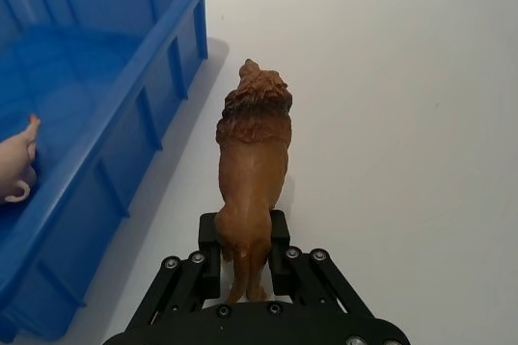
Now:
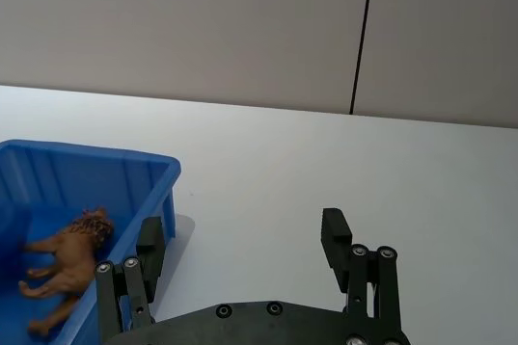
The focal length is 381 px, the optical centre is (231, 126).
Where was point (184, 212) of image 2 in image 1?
[217, 36]
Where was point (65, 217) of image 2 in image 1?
[78, 37]
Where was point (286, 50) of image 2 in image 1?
out of view
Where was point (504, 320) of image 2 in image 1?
out of view
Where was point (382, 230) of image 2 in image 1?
[449, 61]
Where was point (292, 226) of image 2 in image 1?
[343, 53]
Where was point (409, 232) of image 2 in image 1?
[482, 64]
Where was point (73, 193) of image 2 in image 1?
[85, 8]
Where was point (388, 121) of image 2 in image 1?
out of view
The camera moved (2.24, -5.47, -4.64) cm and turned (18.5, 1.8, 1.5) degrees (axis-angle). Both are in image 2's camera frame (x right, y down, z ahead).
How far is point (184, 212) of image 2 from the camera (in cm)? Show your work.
In image 1: (217, 36)
Lens distortion: small
Without the rotation = (217, 36) rotated by (-18.5, -1.8, -1.5) degrees = (205, 161)
Shift in y = 161 − 212 = -51 px
Pixels from centre = 161 − 126 = 35 px
Depth = (focal length × move down − pixels from centre × move ahead) ÷ shift = (381 × (-5.47) − 35 × (-4.64)) ÷ (-51) = (-2084.07 − (-162.4)) ÷ (-51) = -1921.67 ÷ (-51) = 37.7 cm
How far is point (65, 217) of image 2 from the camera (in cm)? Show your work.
In image 1: (78, 37)
Lens distortion: small
Without the rotation = (78, 37) rotated by (-18.5, -1.8, -1.5) degrees = (67, 166)
Shift in y = 166 − 217 = -51 px
Pixels from centre = 166 − 126 = 40 px
Depth = (focal length × move down − pixels from centre × move ahead) ÷ shift = (381 × (-5.47) − 40 × (-4.64)) ÷ (-51) = (-2084.07 − (-185.6)) ÷ (-51) = -1898.47 ÷ (-51) = 37.2 cm
